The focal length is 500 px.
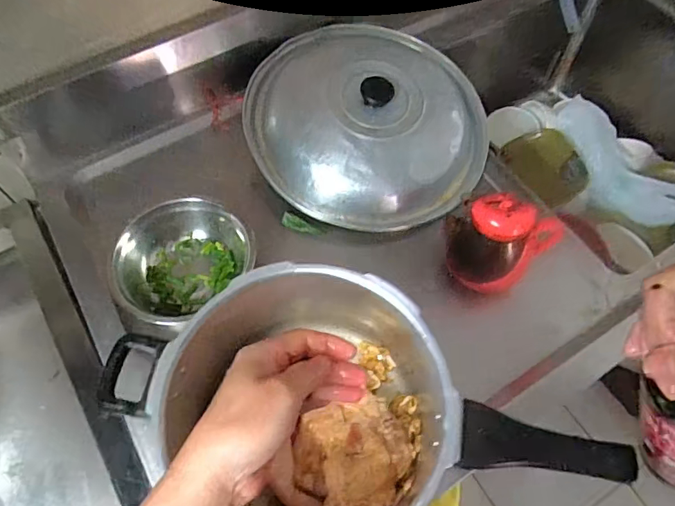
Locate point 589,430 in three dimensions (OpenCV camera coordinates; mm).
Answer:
(249, 175, 490)

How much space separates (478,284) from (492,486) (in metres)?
0.923

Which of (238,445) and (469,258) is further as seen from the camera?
(469,258)

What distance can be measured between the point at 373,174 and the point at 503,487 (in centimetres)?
102.1

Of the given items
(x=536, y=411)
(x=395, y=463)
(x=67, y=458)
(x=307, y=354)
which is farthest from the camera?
(x=67, y=458)

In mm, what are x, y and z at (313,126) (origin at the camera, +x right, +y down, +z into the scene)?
(-31, -163, 639)

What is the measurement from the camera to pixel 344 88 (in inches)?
26.09

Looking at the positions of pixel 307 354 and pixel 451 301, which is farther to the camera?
pixel 451 301

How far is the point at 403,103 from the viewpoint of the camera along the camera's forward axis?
0.659m

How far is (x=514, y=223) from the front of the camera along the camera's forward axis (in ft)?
1.701

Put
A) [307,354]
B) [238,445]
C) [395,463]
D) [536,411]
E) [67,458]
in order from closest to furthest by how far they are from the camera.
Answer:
[238,445]
[307,354]
[395,463]
[536,411]
[67,458]

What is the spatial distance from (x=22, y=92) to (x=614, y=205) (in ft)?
3.214

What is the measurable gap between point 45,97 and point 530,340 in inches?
27.21

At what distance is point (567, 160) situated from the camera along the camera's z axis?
935mm

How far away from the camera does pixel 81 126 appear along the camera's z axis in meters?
0.698

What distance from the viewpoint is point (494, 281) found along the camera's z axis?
0.570 meters

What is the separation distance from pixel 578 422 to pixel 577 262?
0.582 feet

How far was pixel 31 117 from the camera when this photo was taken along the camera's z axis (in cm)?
64.3

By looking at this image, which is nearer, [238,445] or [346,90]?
[238,445]

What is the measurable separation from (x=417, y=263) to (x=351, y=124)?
8.05 inches

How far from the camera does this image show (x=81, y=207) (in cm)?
66.3

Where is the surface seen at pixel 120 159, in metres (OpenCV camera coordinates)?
(-0.299, -0.129, 0.685)

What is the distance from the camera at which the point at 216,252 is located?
63.9 cm
